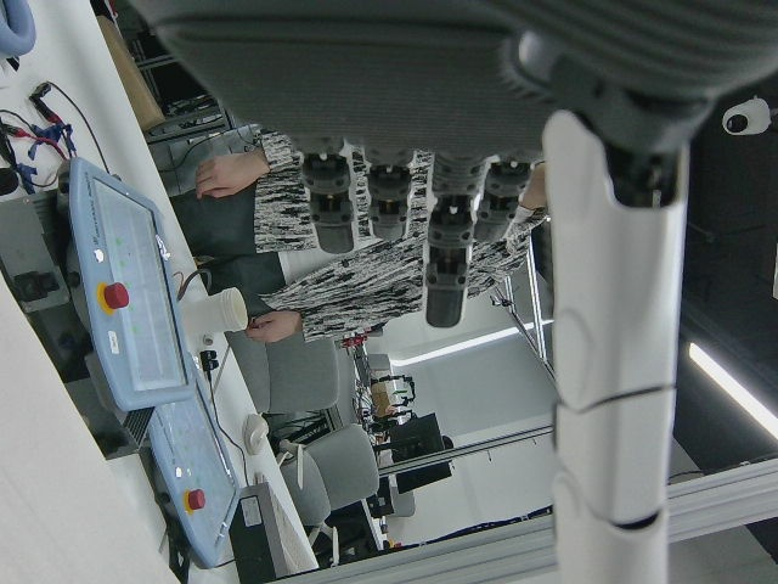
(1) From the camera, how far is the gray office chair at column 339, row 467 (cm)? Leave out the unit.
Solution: 254.5
